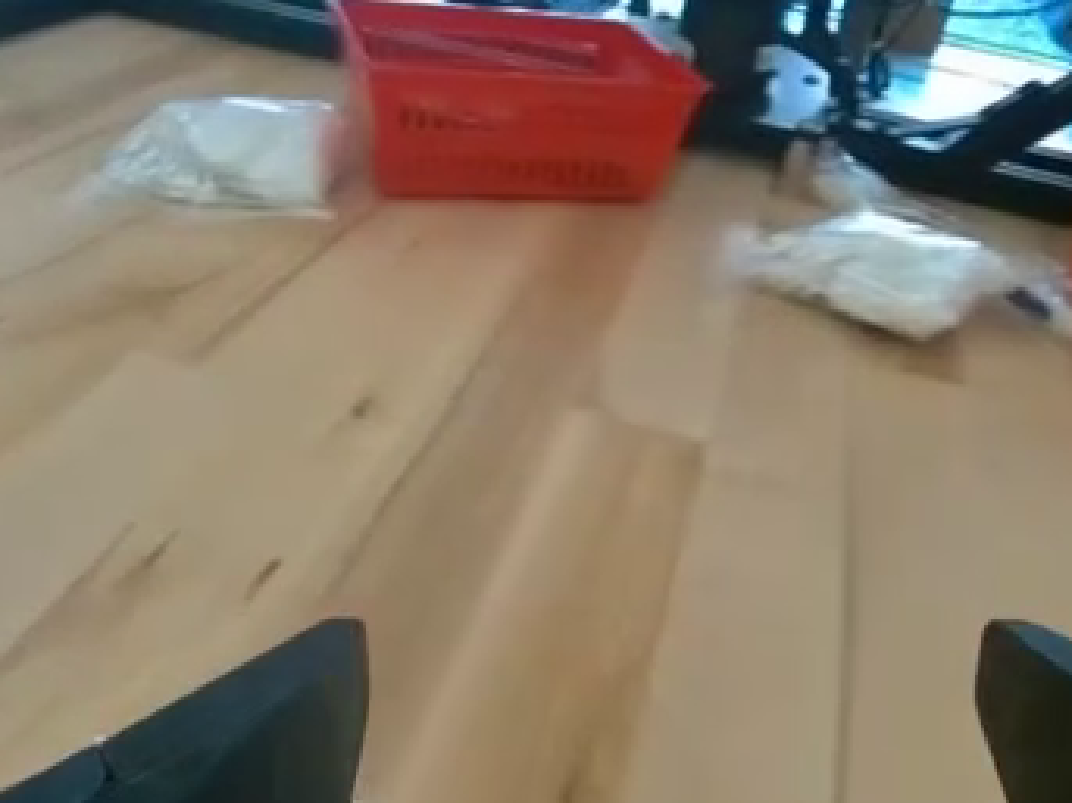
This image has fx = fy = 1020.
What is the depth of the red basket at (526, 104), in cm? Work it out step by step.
Real size: about 14.4 cm
Edge pixels: (362, 98), (696, 104)
Size in pixels = sqrt((696 - 362)^2 + (104 - 98)^2) = 334 px
Depth = focal length * real size / size in pixels = 1020 * 14.4 / 334 = 44.0 cm
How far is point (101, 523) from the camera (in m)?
0.247
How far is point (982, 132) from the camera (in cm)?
53.2
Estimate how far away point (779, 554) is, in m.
0.278
